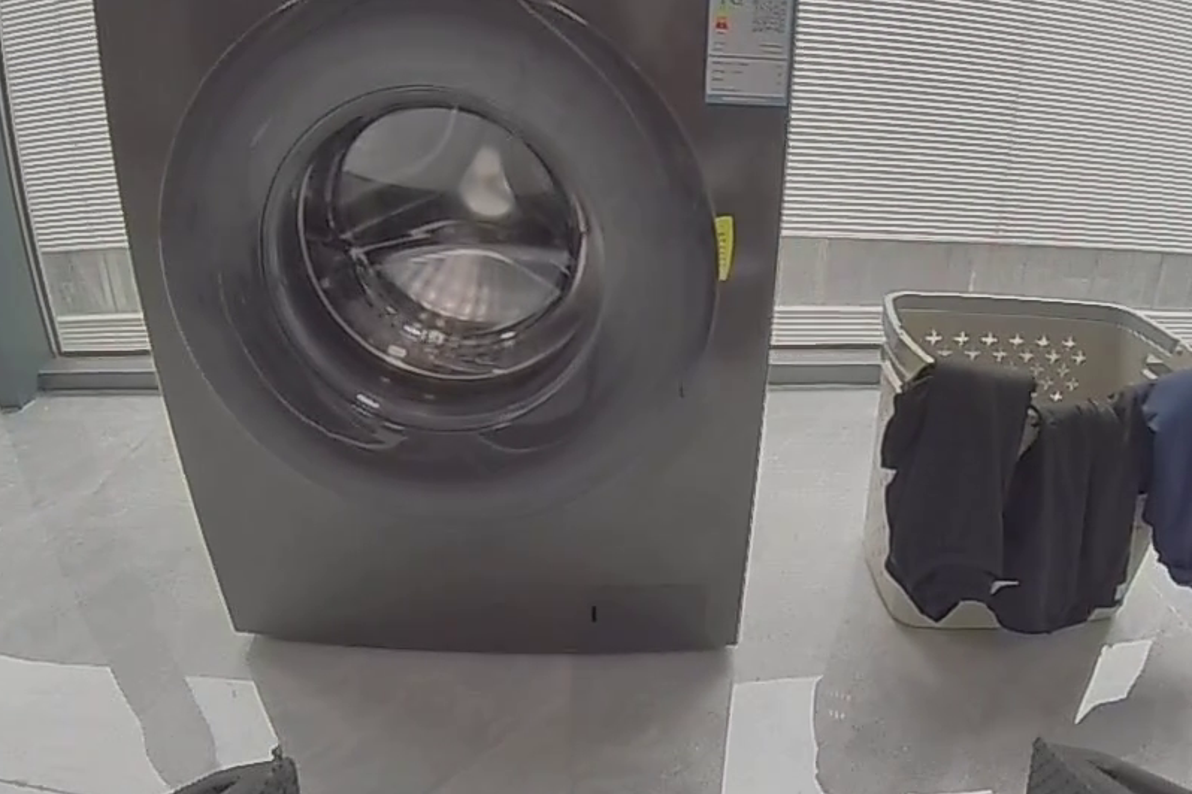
Of the machine near (x=444, y=81) and the cloth near (x=952, y=439), the smaller one in real life is the cloth.
Horizontal centring requires the garment near (x=1071, y=494) to move toward the left.
Since the machine near (x=444, y=81) won't move, the garment near (x=1071, y=494) must go to the left in the image to meet it.
The way the garment near (x=1071, y=494) must go, vertically in the frame, to land at the machine near (x=444, y=81) is up.
For the cloth near (x=952, y=439) to be centred across the width of the image, it must move to the left.
